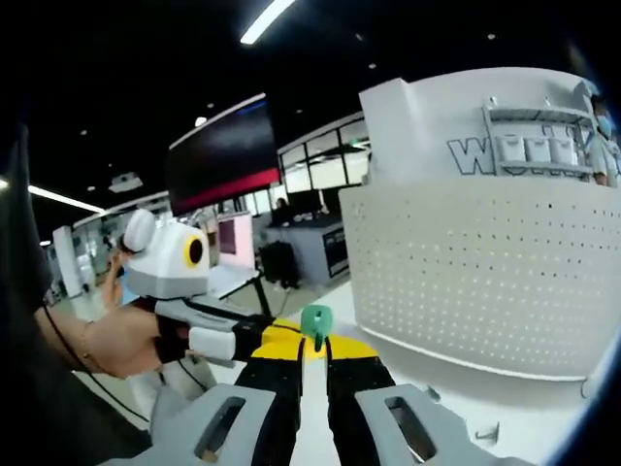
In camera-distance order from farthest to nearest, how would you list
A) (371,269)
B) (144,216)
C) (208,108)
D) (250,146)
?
1. (208,108)
2. (250,146)
3. (371,269)
4. (144,216)

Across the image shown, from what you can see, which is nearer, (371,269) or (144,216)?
(144,216)

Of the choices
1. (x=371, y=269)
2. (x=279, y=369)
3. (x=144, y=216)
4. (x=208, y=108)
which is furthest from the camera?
(x=208, y=108)

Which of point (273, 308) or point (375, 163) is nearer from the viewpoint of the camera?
point (273, 308)

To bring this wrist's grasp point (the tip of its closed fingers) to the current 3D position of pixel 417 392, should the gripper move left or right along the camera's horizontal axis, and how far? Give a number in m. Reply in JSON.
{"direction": "right", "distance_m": 0.027}

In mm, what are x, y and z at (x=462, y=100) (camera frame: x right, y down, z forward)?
(1843, -1741, 1591)

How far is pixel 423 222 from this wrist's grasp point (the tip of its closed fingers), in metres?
0.28

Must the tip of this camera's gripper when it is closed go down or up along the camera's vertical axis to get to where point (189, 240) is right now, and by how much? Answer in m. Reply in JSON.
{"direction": "up", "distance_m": 0.056}

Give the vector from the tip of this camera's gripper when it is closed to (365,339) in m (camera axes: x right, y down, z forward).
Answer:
(0.121, 0.199, 0.349)

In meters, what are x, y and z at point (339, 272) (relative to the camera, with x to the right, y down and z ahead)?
(0.321, 0.405, 2.594)

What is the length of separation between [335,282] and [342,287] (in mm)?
1821

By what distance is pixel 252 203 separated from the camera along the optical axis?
5791 mm

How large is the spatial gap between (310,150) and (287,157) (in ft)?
2.85

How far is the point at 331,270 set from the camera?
250.1cm

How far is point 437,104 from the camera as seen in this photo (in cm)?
188.0

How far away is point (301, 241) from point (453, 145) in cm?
236.5

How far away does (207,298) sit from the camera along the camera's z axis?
0.17 m

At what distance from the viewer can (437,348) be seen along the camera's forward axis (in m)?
0.34

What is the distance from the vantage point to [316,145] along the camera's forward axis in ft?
14.01

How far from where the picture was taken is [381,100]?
2229 millimetres

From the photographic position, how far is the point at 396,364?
366 mm

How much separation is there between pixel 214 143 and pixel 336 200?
353.4cm

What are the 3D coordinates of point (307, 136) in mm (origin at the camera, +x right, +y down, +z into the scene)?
(-157, -2393, 4300)

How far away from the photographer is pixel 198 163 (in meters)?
0.69

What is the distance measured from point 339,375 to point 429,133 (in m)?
2.95

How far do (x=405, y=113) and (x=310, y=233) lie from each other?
2.00 meters

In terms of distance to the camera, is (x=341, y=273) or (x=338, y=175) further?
(x=338, y=175)
